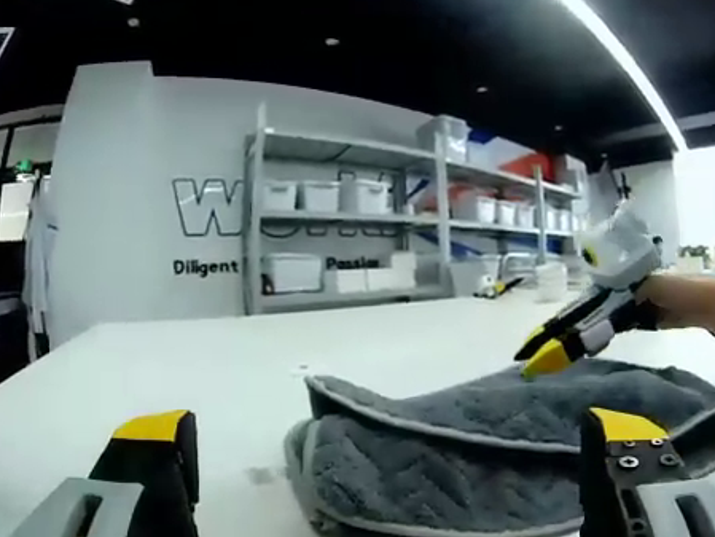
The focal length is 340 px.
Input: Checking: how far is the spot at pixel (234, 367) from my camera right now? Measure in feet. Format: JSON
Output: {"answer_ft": 1.6}
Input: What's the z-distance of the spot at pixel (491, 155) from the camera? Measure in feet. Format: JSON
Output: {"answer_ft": 12.8}
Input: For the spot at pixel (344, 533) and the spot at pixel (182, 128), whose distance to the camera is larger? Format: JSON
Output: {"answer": "spot at pixel (182, 128)"}
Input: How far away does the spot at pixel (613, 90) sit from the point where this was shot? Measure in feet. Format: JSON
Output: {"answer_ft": 8.3}
